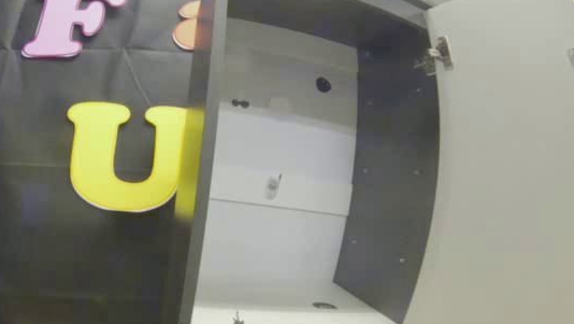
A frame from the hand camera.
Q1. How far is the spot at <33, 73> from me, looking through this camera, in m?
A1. 0.786

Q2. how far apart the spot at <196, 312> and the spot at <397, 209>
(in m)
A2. 0.400

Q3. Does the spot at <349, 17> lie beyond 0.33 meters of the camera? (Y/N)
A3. Y

